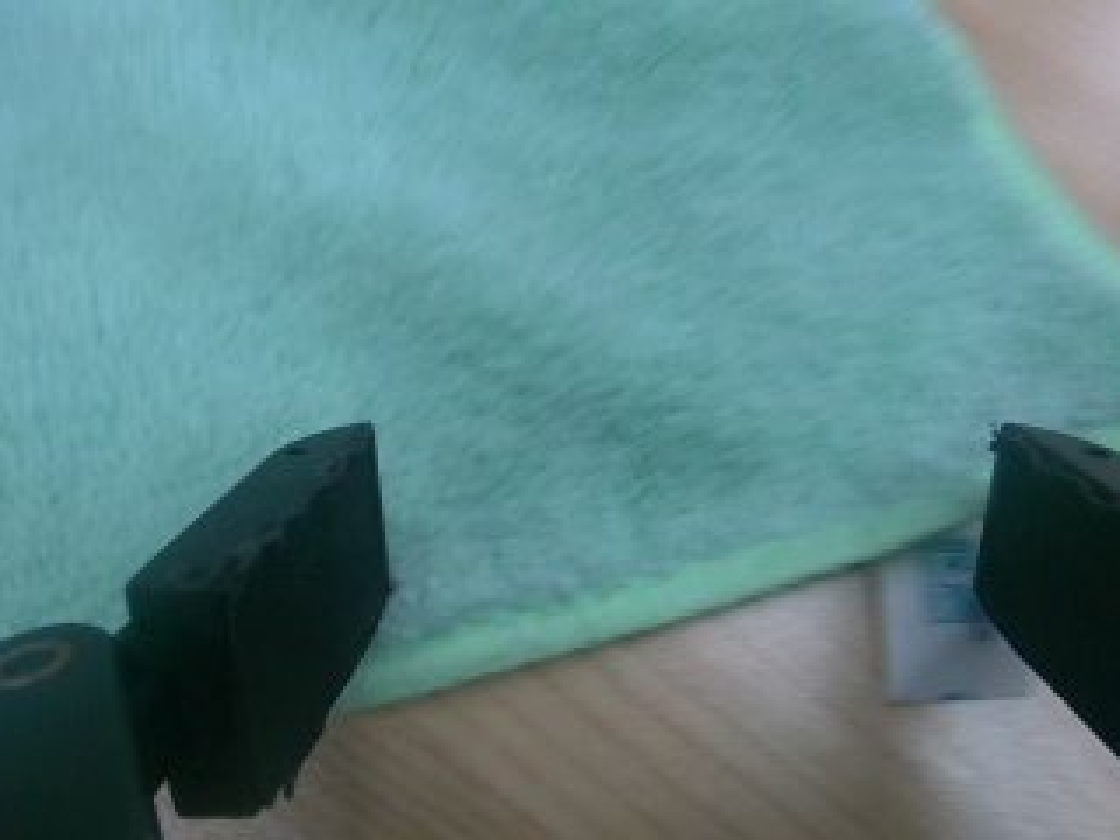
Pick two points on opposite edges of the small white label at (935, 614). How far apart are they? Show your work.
Physical span ≈ 2.1 cm
Edges: (914, 547), (962, 697)
Apparent span = √((962 - 914)² + (697 - 547)²) = 157 px
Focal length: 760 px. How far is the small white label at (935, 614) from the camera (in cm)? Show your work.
Depth = focal length × physical span / apparent span = 760 × 2.1 / 157 = 10.2 cm
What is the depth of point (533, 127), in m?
0.12
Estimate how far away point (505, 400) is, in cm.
9.9
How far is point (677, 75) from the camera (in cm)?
12.8
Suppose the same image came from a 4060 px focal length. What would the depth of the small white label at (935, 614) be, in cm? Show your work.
Depth = focal length × physical span / apparent span = 4060 × 2.1 / 157 = 54.3 cm
